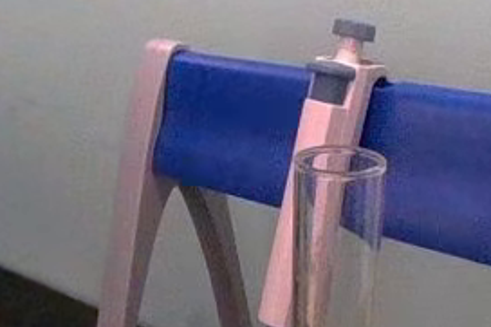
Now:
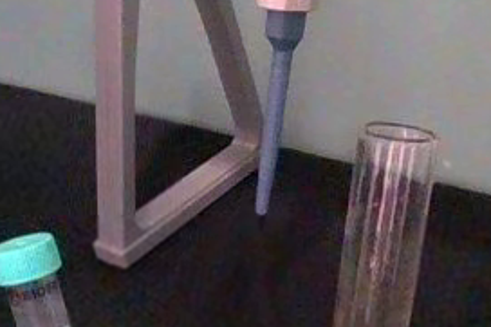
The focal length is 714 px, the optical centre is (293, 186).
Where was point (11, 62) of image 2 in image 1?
[21, 251]
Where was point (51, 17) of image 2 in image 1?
[66, 219]
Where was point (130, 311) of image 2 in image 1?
out of view
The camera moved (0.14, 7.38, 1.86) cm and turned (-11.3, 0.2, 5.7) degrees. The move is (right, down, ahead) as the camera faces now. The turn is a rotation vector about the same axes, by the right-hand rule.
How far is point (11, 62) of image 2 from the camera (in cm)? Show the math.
Match in image 1: (21, 251)
Lens distortion: small
With the camera's turn undone = (21, 251) rotated by (11.3, -0.2, -5.7) degrees = (20, 137)
Parallax in y = 137 - 62 = 75 px
Pixels from centre = 137 - 186 = -49 px
Depth = (focal length * move down - pixels from centre * move ahead) / parallax = (714 * 7.38 - (-49) * 1.86) / 75 = (5269.32 - (-91.14)) / 75 = 5360.46 / 75 = 71.5 cm
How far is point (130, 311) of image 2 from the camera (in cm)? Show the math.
Match in image 1: out of view, so can't triangulate
Depth ≈ 39.5 cm
